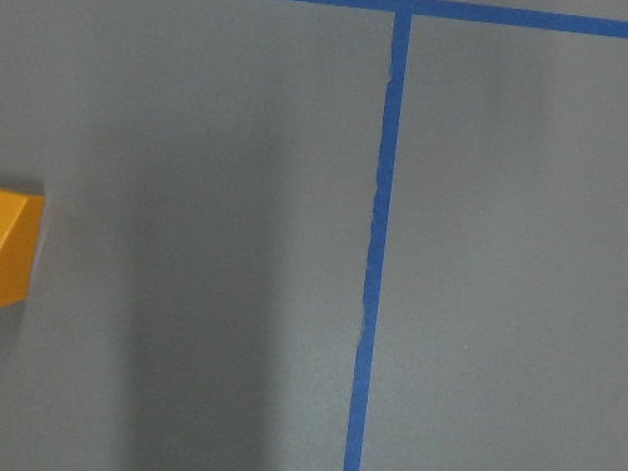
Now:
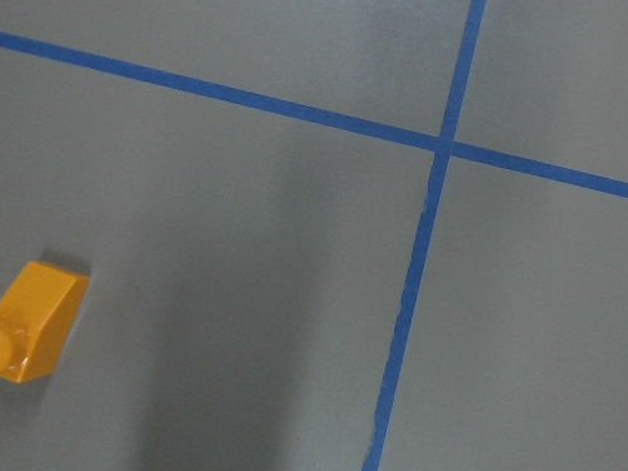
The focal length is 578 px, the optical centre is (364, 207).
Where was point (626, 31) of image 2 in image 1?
out of view
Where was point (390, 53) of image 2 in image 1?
out of view
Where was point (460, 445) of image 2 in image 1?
[455, 318]
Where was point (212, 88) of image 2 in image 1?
out of view
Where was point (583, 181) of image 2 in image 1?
[562, 24]
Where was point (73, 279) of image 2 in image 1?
[24, 200]
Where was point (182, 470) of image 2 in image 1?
[175, 377]
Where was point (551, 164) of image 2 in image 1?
[524, 10]
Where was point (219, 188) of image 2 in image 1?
[164, 83]
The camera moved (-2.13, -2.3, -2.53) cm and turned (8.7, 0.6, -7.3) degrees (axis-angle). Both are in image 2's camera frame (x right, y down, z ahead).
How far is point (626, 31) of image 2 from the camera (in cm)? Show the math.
In image 1: out of view, so can't triangulate
Estimated depth ≈ 39.8 cm
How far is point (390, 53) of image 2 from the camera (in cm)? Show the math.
In image 1: out of view, so can't triangulate
Estimated depth ≈ 39.0 cm
